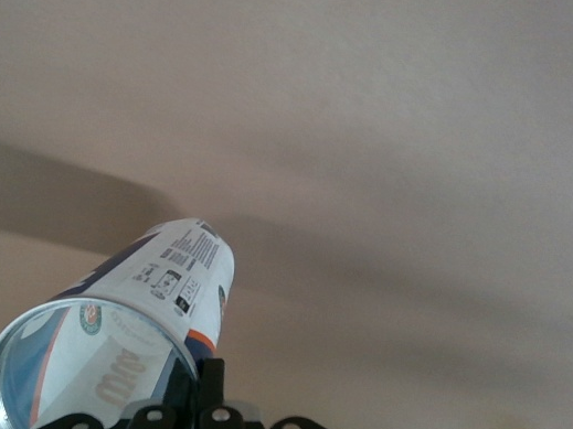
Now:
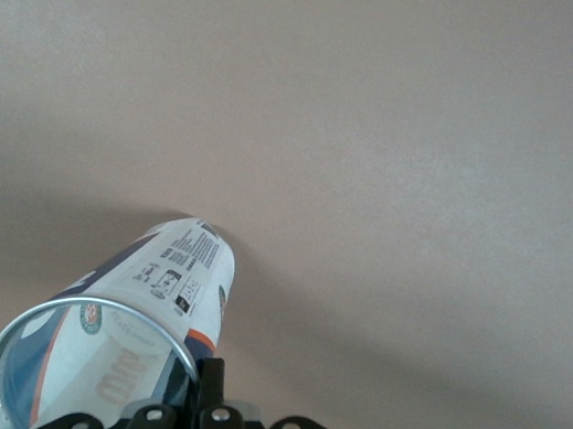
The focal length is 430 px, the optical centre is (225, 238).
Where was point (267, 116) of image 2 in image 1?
[255, 74]
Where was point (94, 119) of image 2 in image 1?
[90, 88]
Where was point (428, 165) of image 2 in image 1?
[396, 109]
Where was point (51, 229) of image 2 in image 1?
[62, 195]
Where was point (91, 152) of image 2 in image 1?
[91, 120]
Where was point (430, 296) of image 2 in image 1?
[392, 217]
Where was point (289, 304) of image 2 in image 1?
[279, 236]
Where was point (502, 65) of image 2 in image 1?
[464, 12]
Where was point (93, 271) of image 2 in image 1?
moved
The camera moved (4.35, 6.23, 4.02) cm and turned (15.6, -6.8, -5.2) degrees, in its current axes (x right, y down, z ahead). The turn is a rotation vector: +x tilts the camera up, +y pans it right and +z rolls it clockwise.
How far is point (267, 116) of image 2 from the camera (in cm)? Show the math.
Match in image 1: (255, 74)
Lens distortion: small
Corrected for the turn = (255, 74) rotated by (-15.6, 6.8, 5.2) degrees = (313, 202)
Disparity in y = 202 - 116 = 86 px
Pixels from centre = 202 - 238 = -36 px
Depth = (focal length * move down - pixels from centre * move ahead) / disparity = (430 * 6.23 - (-36) * 4.02) / 86 = (2678.9 - (-144.72)) / 86 = 2823.62 / 86 = 32.8 cm
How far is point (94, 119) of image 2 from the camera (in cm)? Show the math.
Match in image 1: (90, 88)
Lens distortion: small
Corrected for the turn = (90, 88) rotated by (-15.6, 6.8, 5.2) degrees = (158, 205)
Disparity in y = 205 - 119 = 86 px
Pixels from centre = 205 - 238 = -33 px
Depth = (focal length * move down - pixels from centre * move ahead) / disparity = (430 * 6.23 - (-33) * 4.02) / 86 = (2678.9 - (-132.66)) / 86 = 2811.56 / 86 = 32.7 cm
